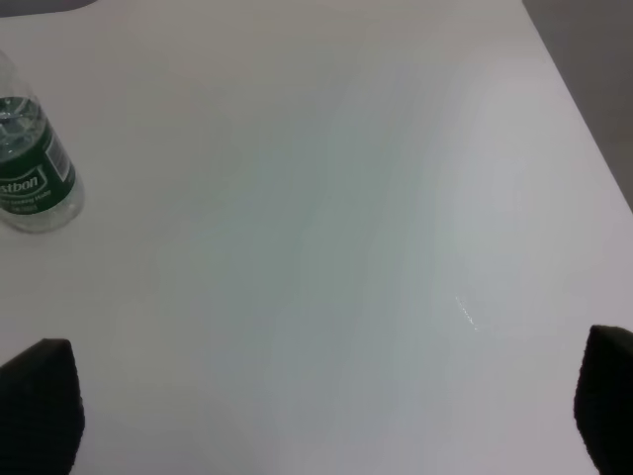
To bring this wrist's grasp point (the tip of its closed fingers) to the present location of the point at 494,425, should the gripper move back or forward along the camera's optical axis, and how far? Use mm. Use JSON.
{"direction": "forward", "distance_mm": 228}

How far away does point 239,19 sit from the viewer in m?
0.58

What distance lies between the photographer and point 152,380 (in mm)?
361

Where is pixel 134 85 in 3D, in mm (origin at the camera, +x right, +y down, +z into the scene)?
(-155, -134, 516)

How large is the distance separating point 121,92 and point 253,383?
0.29 metres

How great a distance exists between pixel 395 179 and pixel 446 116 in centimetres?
8.6

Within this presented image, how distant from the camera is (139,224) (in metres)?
0.43

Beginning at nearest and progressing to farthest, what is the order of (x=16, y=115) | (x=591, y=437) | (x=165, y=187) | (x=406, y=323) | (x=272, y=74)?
(x=591, y=437) → (x=16, y=115) → (x=406, y=323) → (x=165, y=187) → (x=272, y=74)

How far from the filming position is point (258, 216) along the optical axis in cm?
43.6

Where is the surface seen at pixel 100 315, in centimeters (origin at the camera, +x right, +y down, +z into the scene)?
(-13.7, 4.7, 38.6)

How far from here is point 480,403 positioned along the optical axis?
35.5 centimetres

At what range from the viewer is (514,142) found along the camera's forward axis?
484 mm

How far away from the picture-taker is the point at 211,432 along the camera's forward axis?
1.127ft

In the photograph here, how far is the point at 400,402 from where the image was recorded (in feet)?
1.17

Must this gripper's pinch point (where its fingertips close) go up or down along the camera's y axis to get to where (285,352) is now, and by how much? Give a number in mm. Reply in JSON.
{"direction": "down", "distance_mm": 39}

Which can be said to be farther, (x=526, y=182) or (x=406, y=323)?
(x=526, y=182)

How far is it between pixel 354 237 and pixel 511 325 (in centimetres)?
12.0

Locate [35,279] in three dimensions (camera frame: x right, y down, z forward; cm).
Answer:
(-18.5, 2.5, 39.9)

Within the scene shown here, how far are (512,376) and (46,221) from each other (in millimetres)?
314

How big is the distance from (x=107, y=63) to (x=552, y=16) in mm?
499

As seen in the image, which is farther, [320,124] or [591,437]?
[320,124]

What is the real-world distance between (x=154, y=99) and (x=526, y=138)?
1.016ft

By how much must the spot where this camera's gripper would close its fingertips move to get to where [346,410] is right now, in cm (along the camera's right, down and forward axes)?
(1.4, 6.9, 23.2)

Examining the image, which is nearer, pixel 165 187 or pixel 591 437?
pixel 591 437

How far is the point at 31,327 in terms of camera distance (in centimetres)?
37.9

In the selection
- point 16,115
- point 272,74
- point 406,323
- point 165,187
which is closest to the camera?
point 16,115

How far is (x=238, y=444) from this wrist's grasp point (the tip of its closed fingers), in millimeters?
241
